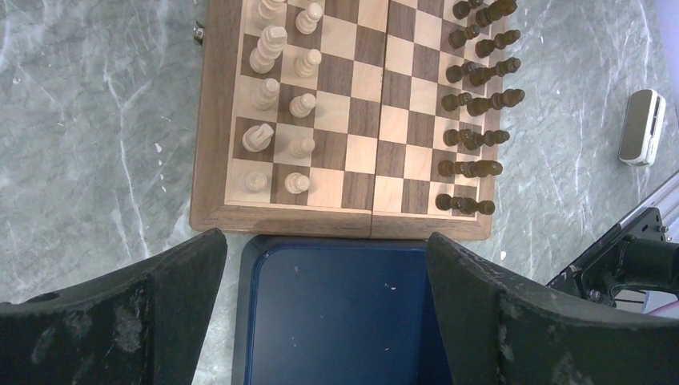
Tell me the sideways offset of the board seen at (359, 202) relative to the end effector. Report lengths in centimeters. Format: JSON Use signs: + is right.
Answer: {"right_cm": 2.3}
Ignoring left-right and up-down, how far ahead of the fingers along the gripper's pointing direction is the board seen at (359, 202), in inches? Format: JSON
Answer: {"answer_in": 3.9}
